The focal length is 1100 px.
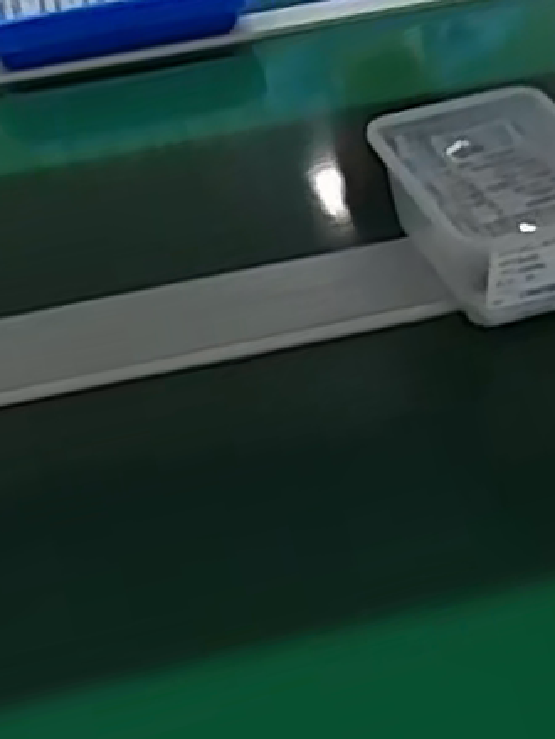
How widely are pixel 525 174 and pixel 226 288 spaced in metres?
0.227

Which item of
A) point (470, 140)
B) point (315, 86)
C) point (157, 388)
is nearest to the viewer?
point (470, 140)

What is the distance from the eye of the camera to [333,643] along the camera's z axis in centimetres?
73.2

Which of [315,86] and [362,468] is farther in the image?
[315,86]

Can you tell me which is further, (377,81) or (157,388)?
(377,81)

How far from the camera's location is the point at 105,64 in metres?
1.088

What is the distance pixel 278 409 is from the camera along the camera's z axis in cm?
75.7

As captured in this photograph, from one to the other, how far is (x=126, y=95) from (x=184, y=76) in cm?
6.0

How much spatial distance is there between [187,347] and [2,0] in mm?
439

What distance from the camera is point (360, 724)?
28.14 inches

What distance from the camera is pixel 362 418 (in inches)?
29.18

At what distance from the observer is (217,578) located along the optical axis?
2.448 ft

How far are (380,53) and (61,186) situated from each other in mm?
686

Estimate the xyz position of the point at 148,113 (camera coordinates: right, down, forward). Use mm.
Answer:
(-127, -251, 1148)

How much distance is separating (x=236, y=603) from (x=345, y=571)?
78mm

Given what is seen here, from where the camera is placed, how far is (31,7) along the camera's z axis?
1.040 m

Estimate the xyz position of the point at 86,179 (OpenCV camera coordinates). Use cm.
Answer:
(-19.6, -19.3, 118.6)

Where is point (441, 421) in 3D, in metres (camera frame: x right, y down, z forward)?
(0.108, 0.035, 0.719)

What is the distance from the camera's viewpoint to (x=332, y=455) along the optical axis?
74.7cm

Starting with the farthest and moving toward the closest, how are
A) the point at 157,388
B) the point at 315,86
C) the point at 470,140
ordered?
the point at 315,86, the point at 157,388, the point at 470,140

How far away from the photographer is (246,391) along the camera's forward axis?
764 mm

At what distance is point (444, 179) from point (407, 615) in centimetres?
28.3
